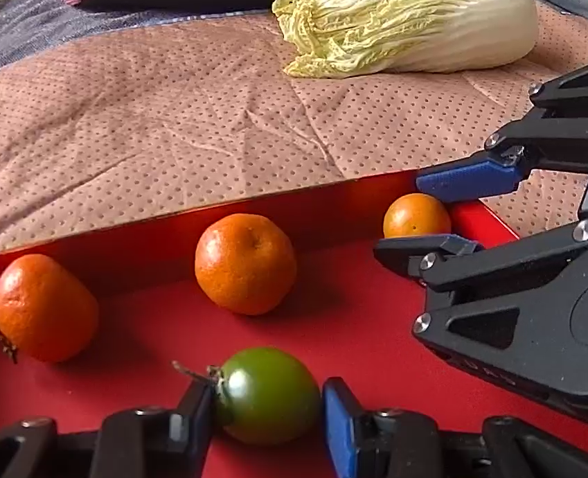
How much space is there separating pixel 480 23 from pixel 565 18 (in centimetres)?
15.4

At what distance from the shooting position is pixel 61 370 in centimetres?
17.0

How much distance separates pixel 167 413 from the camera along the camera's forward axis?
107 mm

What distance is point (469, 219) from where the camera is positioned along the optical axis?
0.715ft

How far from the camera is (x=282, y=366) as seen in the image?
14.1 cm

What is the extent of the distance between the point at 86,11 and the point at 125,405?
0.45 metres

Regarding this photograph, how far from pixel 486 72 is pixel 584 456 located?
1.160ft

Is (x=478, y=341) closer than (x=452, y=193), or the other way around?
(x=478, y=341)

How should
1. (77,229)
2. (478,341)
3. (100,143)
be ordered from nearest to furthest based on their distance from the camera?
(478,341) → (77,229) → (100,143)

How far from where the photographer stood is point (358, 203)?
0.22 m

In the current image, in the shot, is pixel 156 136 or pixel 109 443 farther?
pixel 156 136

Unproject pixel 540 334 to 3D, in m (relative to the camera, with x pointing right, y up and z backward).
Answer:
(0.060, -0.022, -0.113)

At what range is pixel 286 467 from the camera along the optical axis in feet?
0.49

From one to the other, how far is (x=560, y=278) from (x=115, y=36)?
39.1cm

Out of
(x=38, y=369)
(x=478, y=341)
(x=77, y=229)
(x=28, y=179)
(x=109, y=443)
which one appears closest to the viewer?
(x=109, y=443)

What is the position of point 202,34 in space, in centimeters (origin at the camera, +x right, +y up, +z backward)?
(-7.2, 16.7, -39.1)

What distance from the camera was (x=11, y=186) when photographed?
0.24 m

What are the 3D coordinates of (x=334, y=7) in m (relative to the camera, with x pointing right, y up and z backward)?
(0.031, 0.165, -0.342)

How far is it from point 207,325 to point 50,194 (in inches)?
4.68

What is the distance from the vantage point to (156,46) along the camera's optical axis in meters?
0.37

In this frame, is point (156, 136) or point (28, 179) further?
point (156, 136)

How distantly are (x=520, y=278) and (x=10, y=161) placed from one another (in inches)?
10.41

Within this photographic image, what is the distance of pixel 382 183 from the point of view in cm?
22.3
